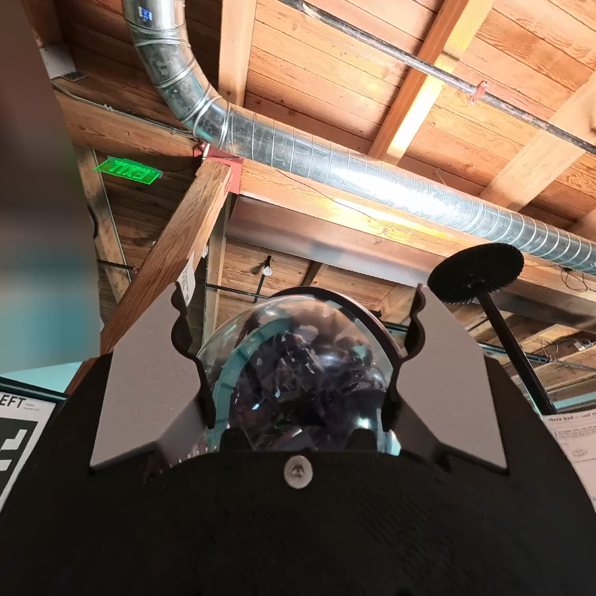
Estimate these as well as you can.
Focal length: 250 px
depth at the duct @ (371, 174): 5.3 feet.
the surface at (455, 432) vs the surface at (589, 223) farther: The surface at (589, 223).
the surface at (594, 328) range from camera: 9.8 feet.
